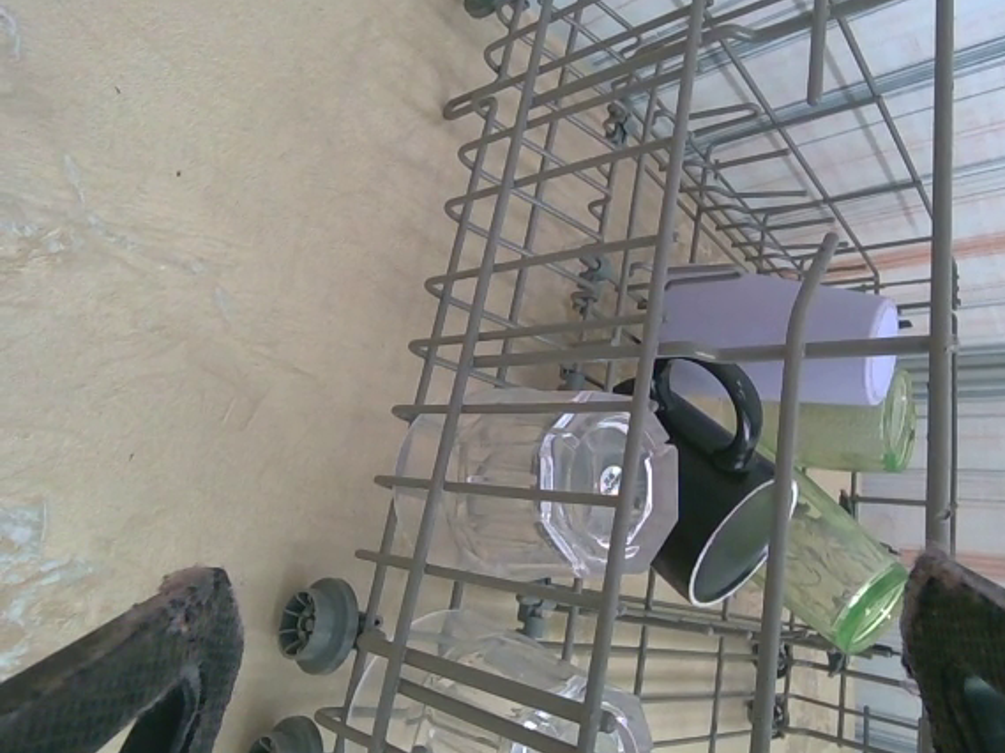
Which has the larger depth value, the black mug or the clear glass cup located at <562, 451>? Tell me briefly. The black mug.
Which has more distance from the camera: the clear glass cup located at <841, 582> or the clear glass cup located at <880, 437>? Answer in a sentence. I'd go with the clear glass cup located at <880, 437>.
